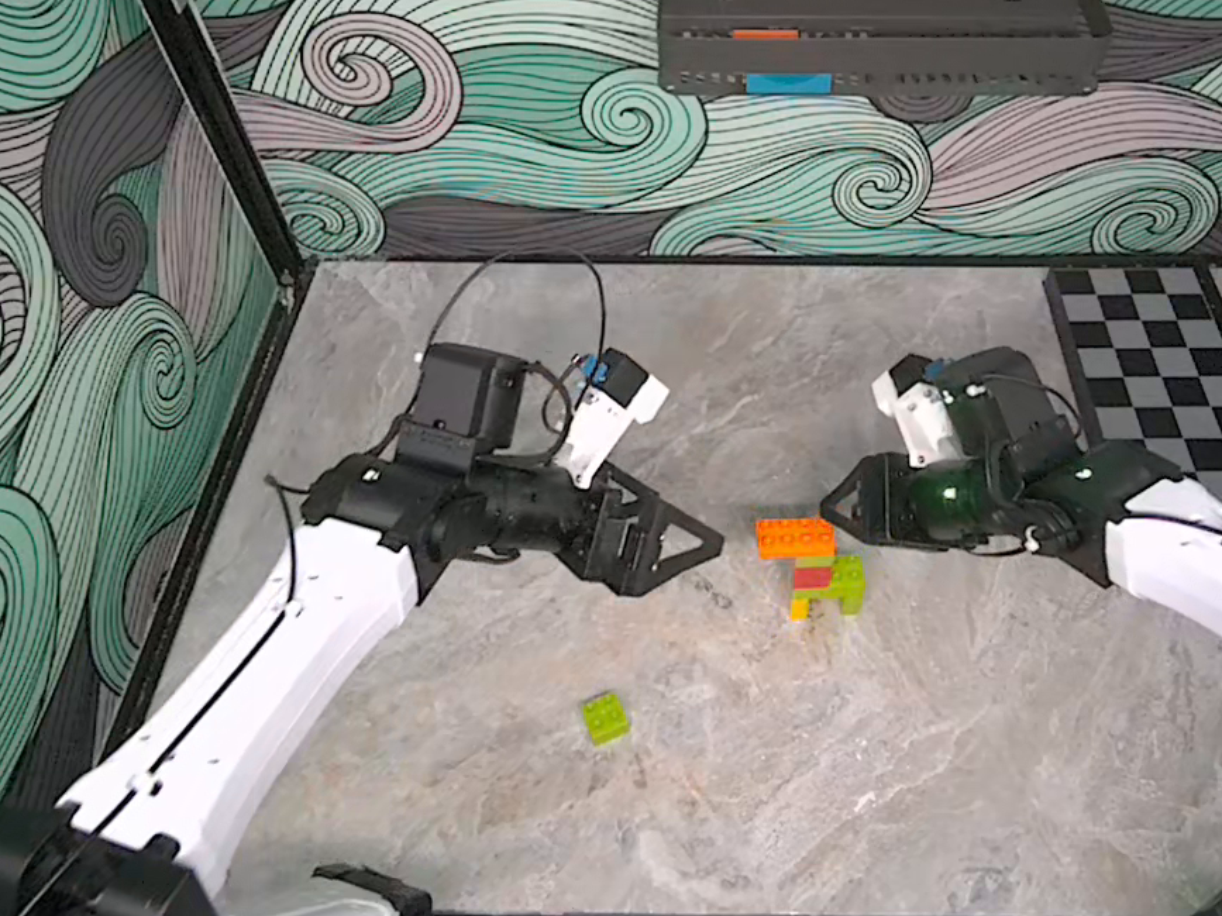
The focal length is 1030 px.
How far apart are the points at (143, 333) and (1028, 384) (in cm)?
81.7
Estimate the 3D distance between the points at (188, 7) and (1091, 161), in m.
0.970
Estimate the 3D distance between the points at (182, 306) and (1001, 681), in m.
0.888
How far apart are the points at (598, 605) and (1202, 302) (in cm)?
73.2
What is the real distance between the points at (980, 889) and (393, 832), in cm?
46.6
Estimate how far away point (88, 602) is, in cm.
89.5
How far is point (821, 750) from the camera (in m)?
0.864
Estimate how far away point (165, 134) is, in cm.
102.9
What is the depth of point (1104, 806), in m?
0.837
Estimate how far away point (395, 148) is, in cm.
115.7
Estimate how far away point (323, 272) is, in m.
1.234
